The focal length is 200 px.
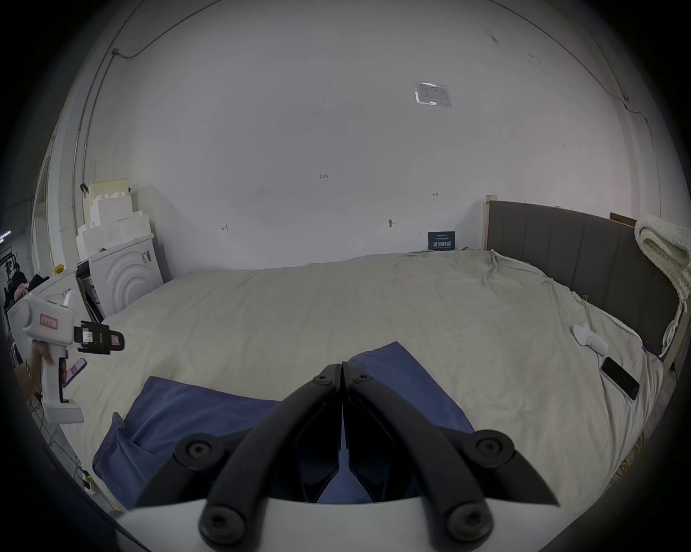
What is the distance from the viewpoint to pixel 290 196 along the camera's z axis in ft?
3.39

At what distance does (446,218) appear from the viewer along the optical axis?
1060 millimetres

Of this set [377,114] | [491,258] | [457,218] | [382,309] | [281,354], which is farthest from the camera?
[457,218]

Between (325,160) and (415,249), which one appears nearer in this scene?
(325,160)

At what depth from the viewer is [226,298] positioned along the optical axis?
2.381 feet

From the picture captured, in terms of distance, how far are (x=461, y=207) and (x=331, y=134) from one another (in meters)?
0.84

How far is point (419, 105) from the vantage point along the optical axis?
83.2 centimetres

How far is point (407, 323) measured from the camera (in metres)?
0.49

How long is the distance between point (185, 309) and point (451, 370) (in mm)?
877

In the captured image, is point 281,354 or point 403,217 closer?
point 281,354

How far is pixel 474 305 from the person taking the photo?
1.689 feet

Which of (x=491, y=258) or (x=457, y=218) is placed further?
(x=457, y=218)

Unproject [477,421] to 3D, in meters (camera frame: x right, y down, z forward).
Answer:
(0.202, 0.224, 0.219)

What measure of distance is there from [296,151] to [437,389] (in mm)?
1161

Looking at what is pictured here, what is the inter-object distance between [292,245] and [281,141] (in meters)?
0.60

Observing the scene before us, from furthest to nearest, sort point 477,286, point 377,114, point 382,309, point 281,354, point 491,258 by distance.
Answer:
point 377,114
point 491,258
point 477,286
point 382,309
point 281,354

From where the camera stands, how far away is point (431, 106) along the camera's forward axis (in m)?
0.83

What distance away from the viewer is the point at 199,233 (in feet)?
3.60

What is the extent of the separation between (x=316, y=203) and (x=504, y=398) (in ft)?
3.59

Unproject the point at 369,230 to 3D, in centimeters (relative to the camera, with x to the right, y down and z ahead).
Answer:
(12.9, -25.2, 109.4)

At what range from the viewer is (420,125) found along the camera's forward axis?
0.88 metres

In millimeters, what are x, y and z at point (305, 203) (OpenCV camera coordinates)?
(-218, -395, 1047)

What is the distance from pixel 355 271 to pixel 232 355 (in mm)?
603
